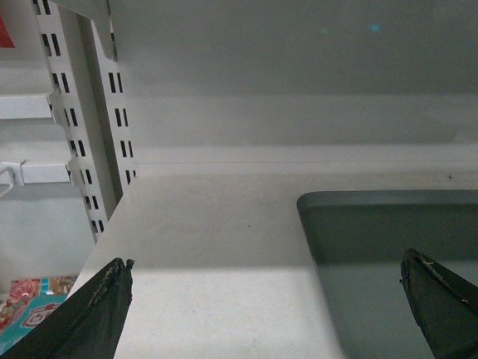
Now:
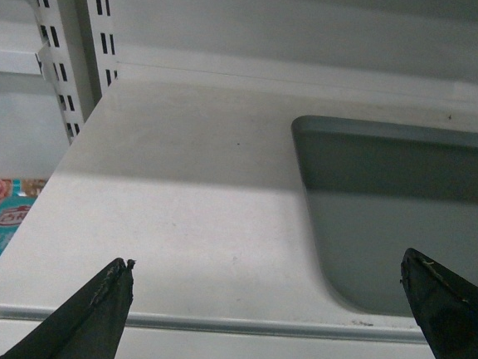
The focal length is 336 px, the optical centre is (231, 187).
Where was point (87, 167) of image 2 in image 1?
hidden
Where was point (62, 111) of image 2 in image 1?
[88, 211]
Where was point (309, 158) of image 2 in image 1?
[317, 232]
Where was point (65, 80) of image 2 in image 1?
[91, 183]
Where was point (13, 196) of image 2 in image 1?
[42, 295]
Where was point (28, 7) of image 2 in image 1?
[60, 128]
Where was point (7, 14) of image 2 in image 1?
[43, 136]
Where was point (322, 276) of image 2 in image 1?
[342, 351]
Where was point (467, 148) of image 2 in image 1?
[472, 205]
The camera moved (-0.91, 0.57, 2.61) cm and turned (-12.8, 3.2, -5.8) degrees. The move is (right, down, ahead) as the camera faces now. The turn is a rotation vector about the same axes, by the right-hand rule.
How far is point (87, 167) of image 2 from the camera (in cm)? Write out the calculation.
In image 1: hidden, so can't triangulate
Depth ≈ 32.7 cm
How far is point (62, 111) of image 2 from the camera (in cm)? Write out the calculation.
In image 1: (88, 211)
Lens distortion: small
Without the rotation = (88, 211) rotated by (12.8, -3.2, 5.8) degrees = (65, 119)
Shift in y = 119 − 111 = 8 px, too small to triangulate
Depth ≈ 51.4 cm
